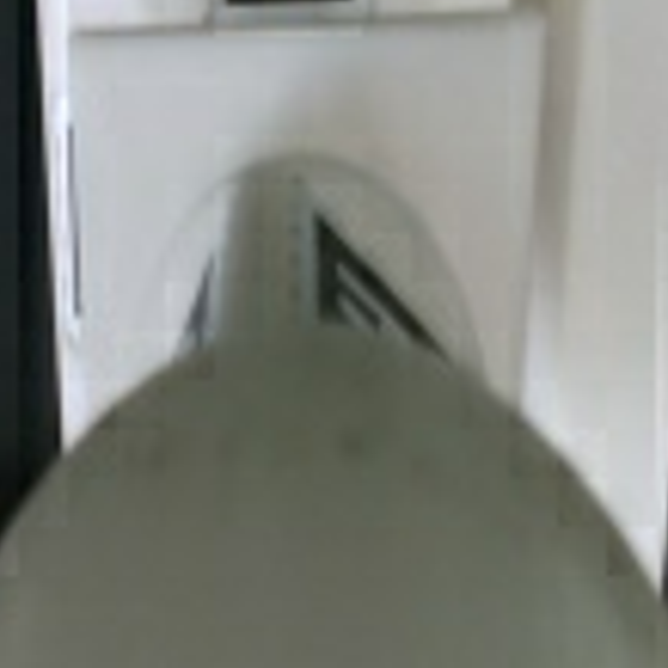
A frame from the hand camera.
**How far back from the lens is the surface at (579,70) (centimeters)? Just the number.**
15.3

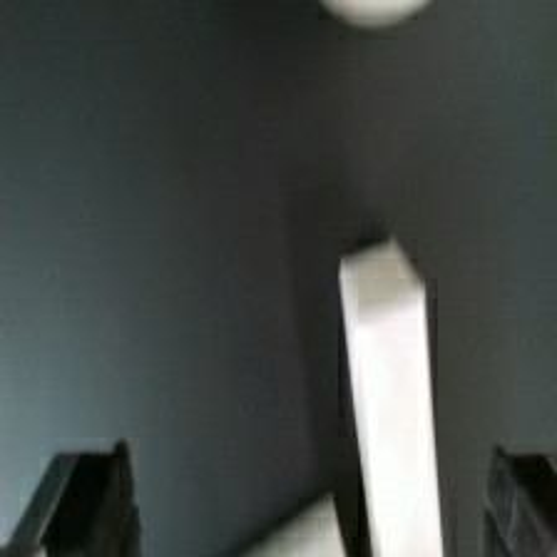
**How far back from the lens is the surface at (269,399) (centimeters)? Just the number.**
16.0

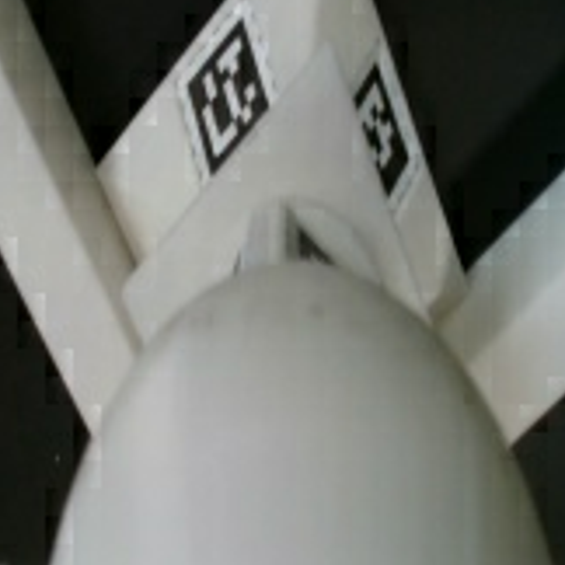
**How far back from the lens is the surface at (493,287) (centimeters)? Just the number.**
17.5

